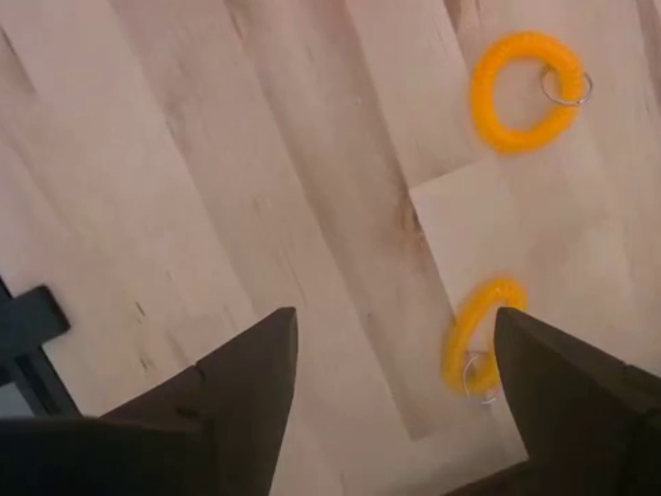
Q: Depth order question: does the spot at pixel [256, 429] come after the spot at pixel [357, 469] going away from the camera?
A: no
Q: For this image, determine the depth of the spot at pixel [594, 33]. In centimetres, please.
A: 20.3 cm
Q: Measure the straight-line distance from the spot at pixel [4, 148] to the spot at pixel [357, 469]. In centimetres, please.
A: 23.4 cm
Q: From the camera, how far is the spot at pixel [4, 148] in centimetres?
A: 21.0 cm
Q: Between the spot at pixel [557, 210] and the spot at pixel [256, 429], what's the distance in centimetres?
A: 19.7 cm
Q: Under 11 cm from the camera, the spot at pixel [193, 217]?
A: no
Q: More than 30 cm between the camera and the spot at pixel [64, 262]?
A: no
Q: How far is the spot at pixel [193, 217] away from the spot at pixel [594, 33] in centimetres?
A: 20.9 cm
